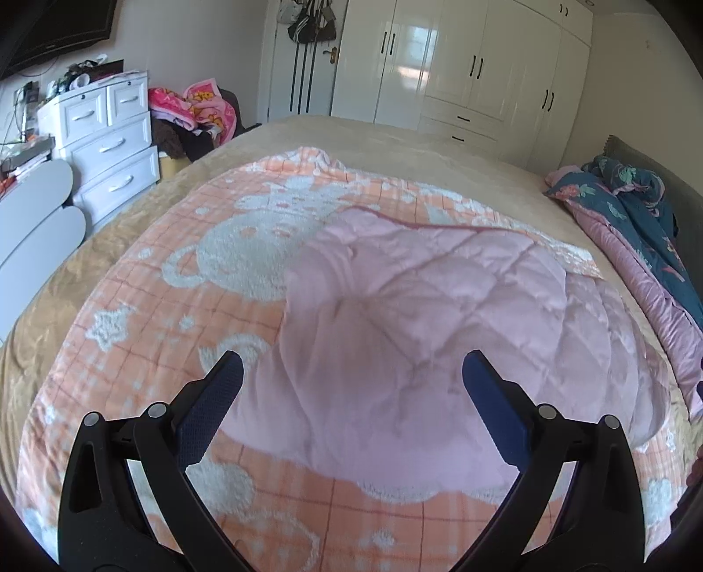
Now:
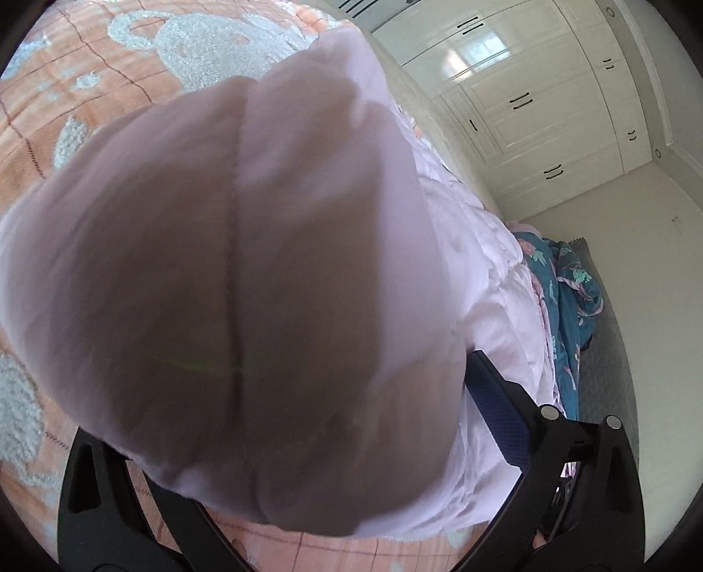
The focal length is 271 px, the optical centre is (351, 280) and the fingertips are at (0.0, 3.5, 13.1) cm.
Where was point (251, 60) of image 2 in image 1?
[267, 244]
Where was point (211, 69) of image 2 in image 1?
[249, 271]
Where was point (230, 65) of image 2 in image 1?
[258, 259]
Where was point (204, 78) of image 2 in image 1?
[250, 281]
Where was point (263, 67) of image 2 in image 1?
[276, 242]
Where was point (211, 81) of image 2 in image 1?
[255, 280]
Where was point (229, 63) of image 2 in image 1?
[256, 258]
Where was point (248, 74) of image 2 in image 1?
[272, 256]
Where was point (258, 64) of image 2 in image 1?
[272, 243]
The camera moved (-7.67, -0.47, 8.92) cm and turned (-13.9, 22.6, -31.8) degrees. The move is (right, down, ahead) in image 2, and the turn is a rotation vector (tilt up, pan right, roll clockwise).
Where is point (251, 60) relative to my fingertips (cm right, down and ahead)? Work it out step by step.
Same point in image 1: (267, 244)
Lens distortion: too large to triangulate
Depth by eye ≈ 18.3 cm
Right of the camera ≈ -9.6 cm
Down from the camera ≈ -21.1 cm
From the fingertips = (right, down, depth) - fingertips = (-9.6, -21.1, 18.3) - (0.0, 3.5, 13.1) = (-9.6, -24.6, 5.2) cm
Between the fingers? no
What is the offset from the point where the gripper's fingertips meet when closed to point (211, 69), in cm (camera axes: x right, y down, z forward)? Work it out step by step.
Same point in image 1: (249, 271)
Lens distortion: too large to triangulate
Depth by eye ≈ 14.5 cm
Right of the camera ≈ -11.2 cm
Down from the camera ≈ -16.9 cm
From the fingertips = (right, down, depth) - fingertips = (-11.2, -16.9, 14.5) - (0.0, 3.5, 13.1) = (-11.2, -20.4, 1.4) cm
Between the fingers? no
